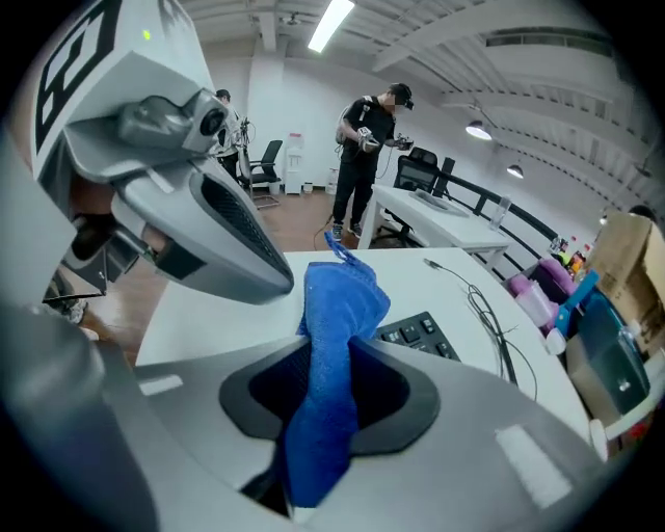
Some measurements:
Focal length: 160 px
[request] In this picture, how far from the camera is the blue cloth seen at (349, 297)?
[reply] Close to 11.0 cm.
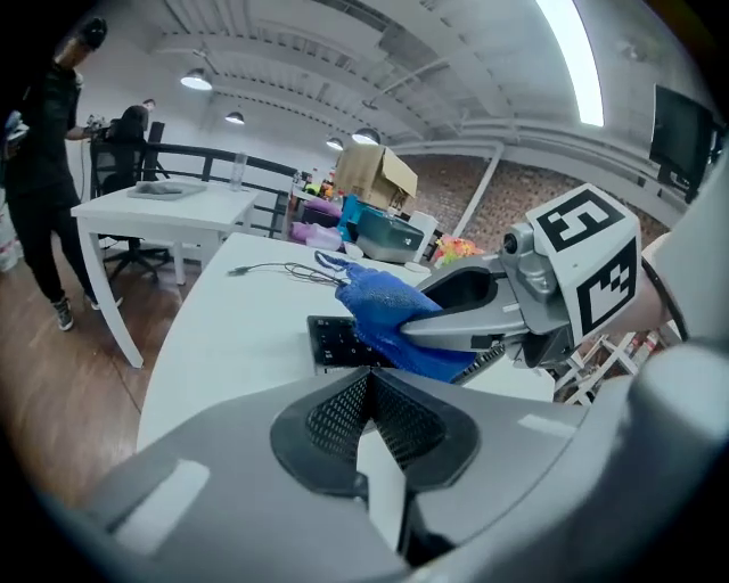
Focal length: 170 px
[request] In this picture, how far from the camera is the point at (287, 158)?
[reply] Close to 316.8 cm.
